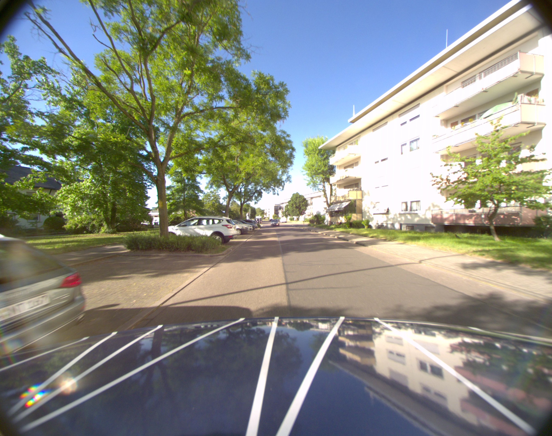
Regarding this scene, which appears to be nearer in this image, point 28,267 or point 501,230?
point 28,267

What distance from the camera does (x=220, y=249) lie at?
9.23m

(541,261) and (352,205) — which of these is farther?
(352,205)

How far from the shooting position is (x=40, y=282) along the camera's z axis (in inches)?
84.1

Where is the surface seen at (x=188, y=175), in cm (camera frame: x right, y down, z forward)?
(-470, -235, 1029)

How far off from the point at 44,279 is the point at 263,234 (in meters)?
18.1

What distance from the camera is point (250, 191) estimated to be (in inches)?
1414

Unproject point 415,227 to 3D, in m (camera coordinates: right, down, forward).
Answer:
(12.49, 0.65, 17.45)

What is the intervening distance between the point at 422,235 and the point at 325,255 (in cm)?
966

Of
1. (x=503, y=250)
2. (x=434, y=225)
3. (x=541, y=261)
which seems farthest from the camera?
(x=434, y=225)

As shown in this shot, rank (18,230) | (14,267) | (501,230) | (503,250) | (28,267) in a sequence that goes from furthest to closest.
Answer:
(18,230), (501,230), (503,250), (28,267), (14,267)

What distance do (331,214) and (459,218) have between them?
14875mm

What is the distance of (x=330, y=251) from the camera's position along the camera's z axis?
9.42 metres

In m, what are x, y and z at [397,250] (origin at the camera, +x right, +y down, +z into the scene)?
(5.62, 1.43, 9.07)

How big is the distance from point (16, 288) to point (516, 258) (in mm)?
11268

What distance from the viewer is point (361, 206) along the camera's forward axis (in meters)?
23.4

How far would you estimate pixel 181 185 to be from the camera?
31.0 metres

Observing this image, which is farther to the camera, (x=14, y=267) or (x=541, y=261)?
(x=541, y=261)

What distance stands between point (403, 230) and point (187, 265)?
55.3 ft

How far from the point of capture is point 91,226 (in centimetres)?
2179

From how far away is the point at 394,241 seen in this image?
11.6m

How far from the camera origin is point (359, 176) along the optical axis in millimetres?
23410

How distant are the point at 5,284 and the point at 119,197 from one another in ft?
65.4
